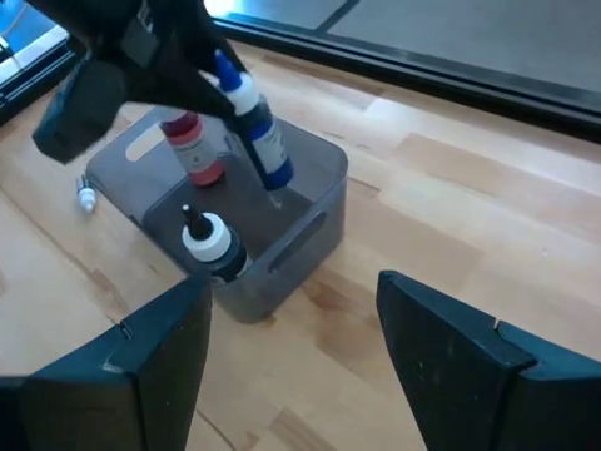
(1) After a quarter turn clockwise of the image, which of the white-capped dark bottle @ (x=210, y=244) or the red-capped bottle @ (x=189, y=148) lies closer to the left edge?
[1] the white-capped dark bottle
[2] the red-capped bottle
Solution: [1]
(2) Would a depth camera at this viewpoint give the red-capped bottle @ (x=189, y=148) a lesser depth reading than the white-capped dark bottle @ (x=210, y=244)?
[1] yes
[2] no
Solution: [2]
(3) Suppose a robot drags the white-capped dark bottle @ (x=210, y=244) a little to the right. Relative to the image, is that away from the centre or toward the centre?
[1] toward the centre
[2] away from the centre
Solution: [1]
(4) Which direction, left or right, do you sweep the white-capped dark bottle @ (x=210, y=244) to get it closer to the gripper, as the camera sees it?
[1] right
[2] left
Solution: [1]
